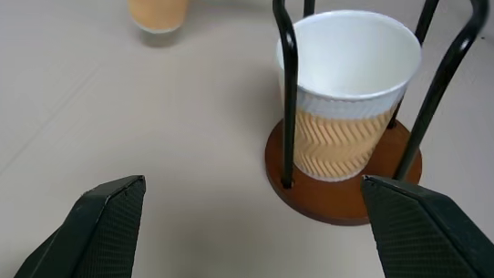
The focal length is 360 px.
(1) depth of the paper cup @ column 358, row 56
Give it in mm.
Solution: Roughly 222 mm.
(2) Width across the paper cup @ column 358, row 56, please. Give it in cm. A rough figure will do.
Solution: Just about 6 cm.
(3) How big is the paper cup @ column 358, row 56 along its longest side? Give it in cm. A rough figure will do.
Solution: Somewhere around 10 cm.
